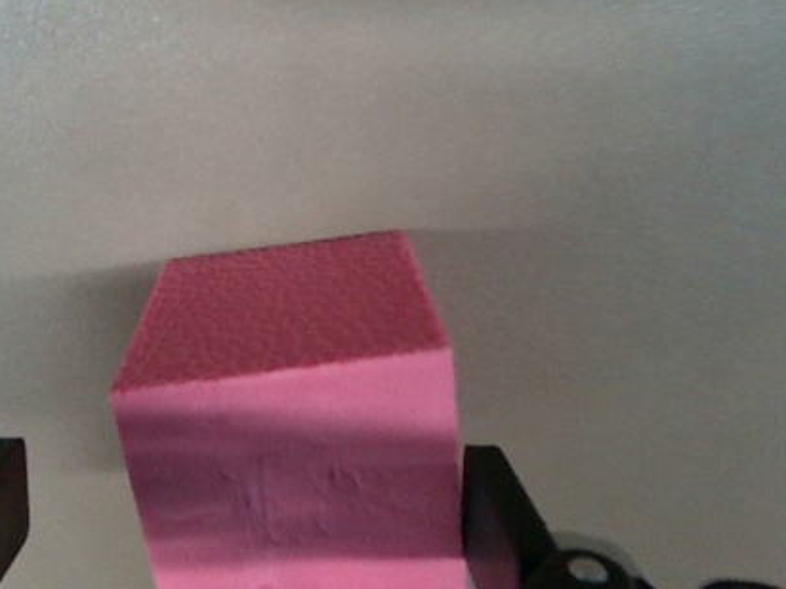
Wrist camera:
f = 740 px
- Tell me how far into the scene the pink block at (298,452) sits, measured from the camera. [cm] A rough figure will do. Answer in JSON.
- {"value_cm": 13}
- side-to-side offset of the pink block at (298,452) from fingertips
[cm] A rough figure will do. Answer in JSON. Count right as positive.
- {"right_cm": 1}
